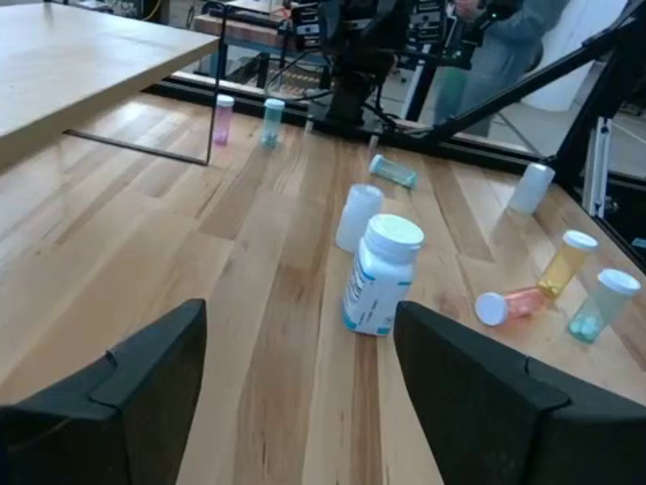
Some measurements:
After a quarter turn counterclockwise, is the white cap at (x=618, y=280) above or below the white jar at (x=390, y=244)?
above

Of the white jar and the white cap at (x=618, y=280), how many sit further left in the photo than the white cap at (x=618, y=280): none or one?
one

